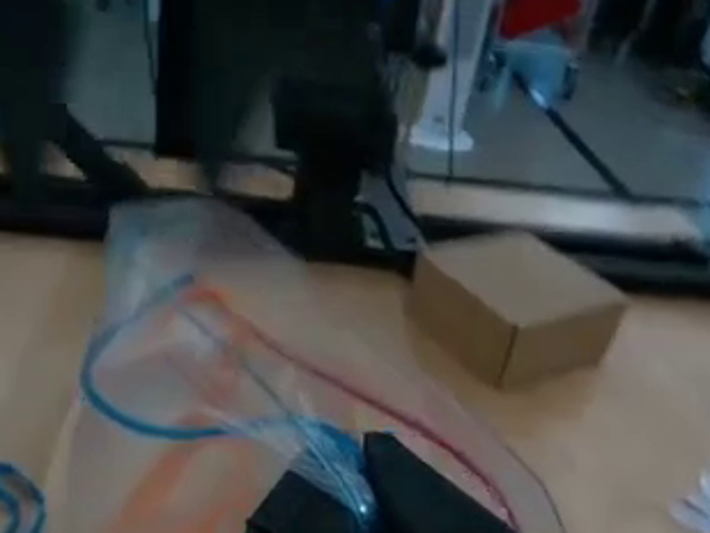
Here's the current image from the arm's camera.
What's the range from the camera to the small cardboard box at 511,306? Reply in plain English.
The small cardboard box at 511,306 has a depth from the camera of 48.4 cm.

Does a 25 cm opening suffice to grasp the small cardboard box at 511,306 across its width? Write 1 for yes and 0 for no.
1

